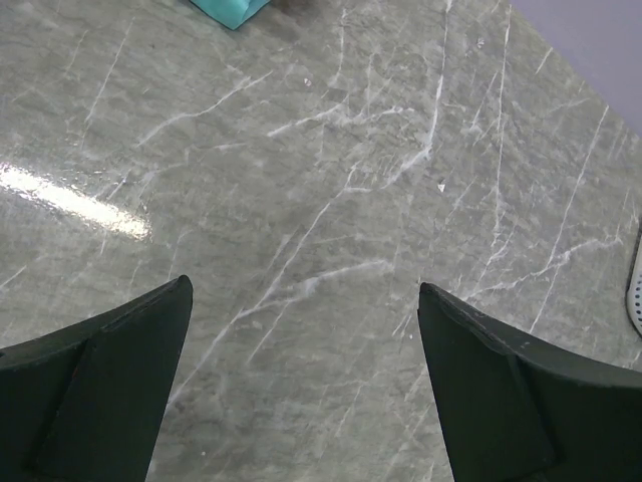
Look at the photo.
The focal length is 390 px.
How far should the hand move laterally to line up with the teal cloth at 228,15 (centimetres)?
6.8 centimetres to the left.
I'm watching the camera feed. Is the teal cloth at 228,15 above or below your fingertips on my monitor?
Above.
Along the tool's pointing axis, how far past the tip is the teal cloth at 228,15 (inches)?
9.7 inches.
